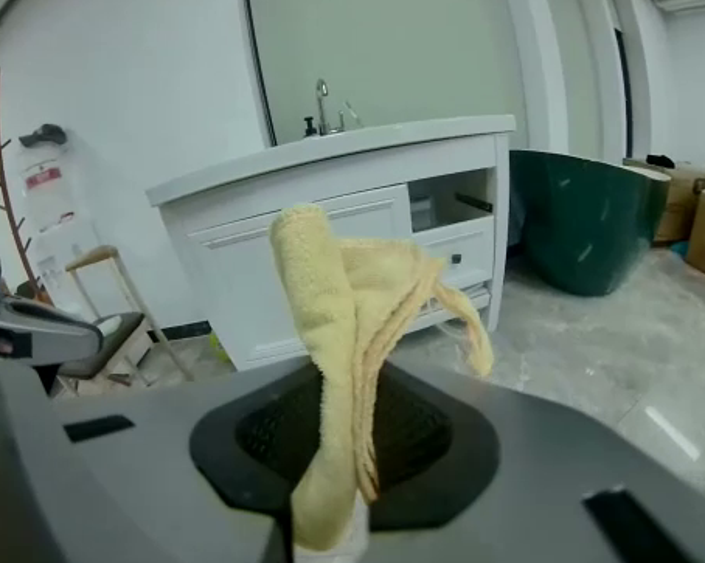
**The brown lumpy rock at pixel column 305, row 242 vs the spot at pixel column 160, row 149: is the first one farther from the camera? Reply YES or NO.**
I can't see the brown lumpy rock here.

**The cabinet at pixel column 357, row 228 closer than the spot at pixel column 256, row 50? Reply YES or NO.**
YES

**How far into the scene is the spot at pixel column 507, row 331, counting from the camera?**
Maybe 891 millimeters.

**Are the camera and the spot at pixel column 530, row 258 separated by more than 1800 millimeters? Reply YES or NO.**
NO

